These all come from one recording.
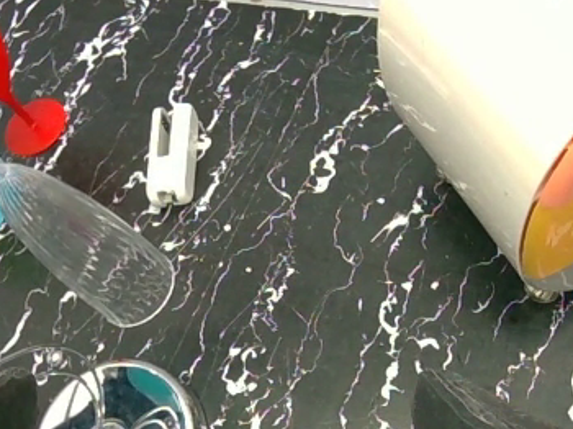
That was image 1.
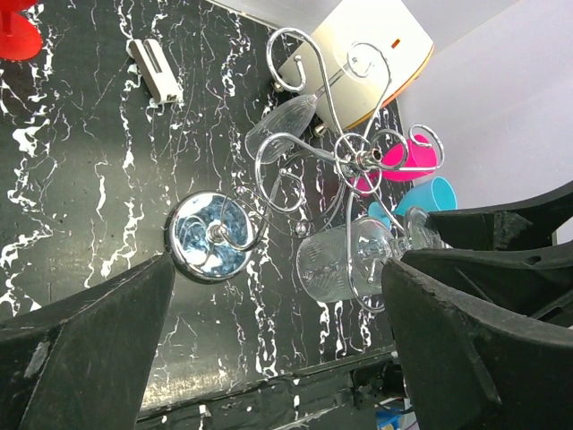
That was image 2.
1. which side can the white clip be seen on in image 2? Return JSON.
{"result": "left"}
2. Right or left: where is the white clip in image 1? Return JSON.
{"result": "left"}
